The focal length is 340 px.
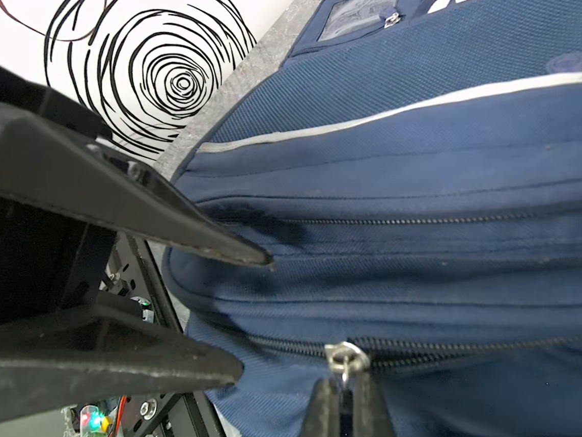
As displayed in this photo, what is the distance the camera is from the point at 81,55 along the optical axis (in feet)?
1.749

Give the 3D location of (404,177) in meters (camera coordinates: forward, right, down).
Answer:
(0.105, 0.037, -0.012)

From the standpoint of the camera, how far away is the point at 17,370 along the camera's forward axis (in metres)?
0.100

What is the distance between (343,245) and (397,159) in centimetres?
3.4

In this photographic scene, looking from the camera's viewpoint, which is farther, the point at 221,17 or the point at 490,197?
the point at 221,17

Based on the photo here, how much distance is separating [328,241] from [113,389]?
71 millimetres

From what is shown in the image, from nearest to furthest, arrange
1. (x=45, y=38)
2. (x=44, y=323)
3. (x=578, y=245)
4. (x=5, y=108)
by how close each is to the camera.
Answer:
(x=578, y=245) → (x=5, y=108) → (x=44, y=323) → (x=45, y=38)

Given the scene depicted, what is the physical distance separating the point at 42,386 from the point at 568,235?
0.455 ft

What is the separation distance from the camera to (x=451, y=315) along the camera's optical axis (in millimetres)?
85

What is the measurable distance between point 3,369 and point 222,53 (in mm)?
601

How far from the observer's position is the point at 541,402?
84mm

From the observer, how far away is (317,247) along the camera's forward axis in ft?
0.373

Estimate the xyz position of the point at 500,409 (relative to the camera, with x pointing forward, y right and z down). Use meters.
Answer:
(0.088, 0.057, 0.048)

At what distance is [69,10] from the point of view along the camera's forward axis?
503mm

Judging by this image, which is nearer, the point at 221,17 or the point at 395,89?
the point at 395,89

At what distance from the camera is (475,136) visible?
100mm

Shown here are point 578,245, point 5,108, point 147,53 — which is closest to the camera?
point 578,245

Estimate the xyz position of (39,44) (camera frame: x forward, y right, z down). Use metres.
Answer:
(0.508, -0.332, -0.223)

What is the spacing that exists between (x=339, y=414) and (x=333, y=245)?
0.046 meters

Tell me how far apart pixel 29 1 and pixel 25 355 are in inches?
21.56

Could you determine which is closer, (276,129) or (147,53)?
(276,129)

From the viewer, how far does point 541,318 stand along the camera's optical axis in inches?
2.97

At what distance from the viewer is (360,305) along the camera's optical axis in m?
0.098
